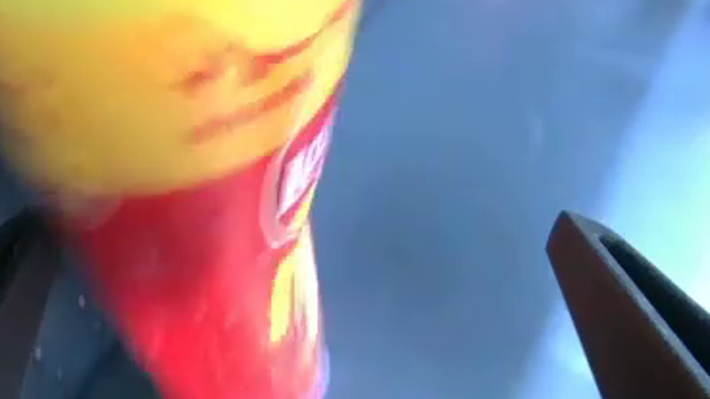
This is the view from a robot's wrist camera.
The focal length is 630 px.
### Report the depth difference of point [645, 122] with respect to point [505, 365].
4.1 inches.

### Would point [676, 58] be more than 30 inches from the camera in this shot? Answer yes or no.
No.

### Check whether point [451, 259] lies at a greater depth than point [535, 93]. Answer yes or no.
No.

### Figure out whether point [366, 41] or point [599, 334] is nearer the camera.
Point [599, 334].

